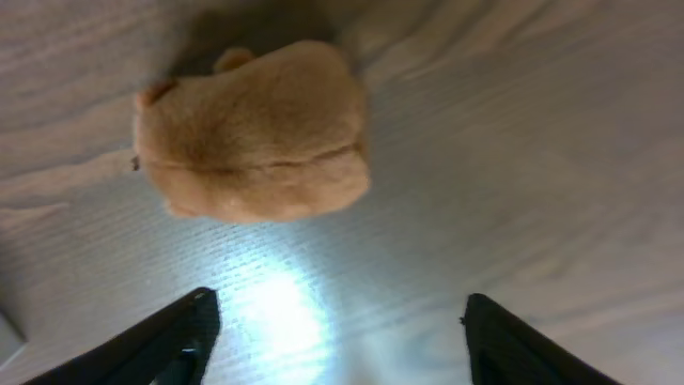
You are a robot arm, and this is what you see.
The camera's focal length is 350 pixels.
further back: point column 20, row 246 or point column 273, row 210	Point column 20, row 246
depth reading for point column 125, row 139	20.4 cm
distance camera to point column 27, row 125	19.5 cm
